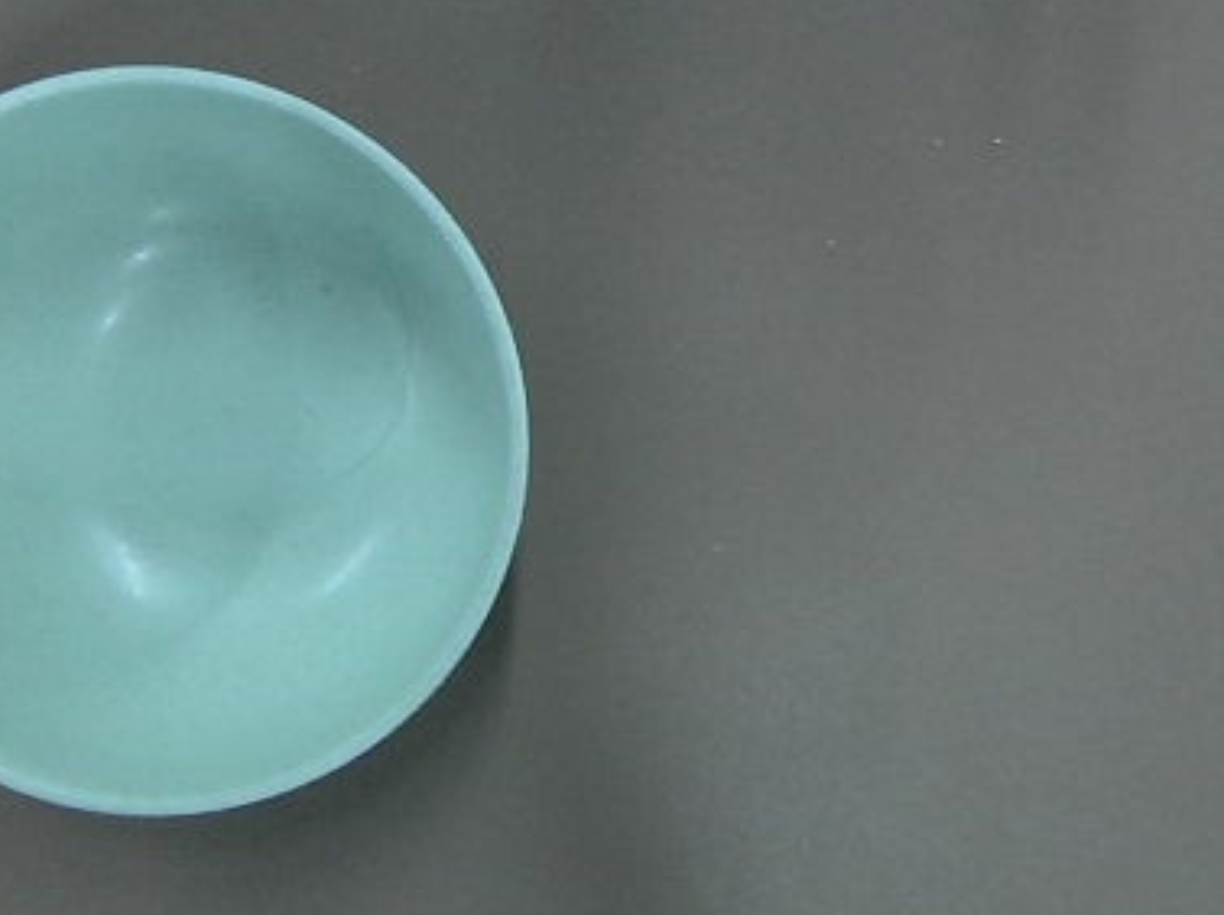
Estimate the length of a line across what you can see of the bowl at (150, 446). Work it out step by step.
Physical size ≈ 13.4 cm
Edges: (149, 69), (149, 812)
Size in the image = 812 - 69 = 743 px
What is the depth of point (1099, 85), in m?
0.330
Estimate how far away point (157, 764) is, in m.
0.280
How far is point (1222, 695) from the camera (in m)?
0.333
